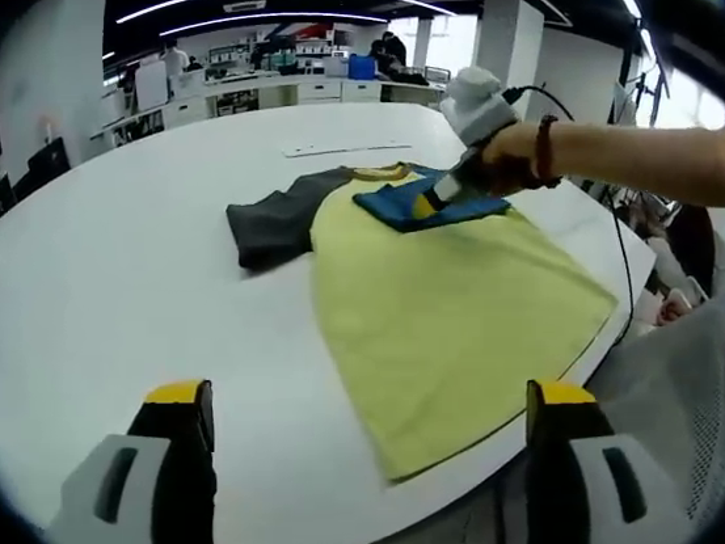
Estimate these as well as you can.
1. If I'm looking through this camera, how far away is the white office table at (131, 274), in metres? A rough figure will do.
0.25
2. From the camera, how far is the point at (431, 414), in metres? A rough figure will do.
0.18
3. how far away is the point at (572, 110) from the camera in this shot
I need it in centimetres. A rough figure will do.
291
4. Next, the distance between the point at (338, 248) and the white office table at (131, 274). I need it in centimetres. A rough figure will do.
27
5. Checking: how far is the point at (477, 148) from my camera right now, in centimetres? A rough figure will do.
24
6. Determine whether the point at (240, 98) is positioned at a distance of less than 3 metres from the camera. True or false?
false
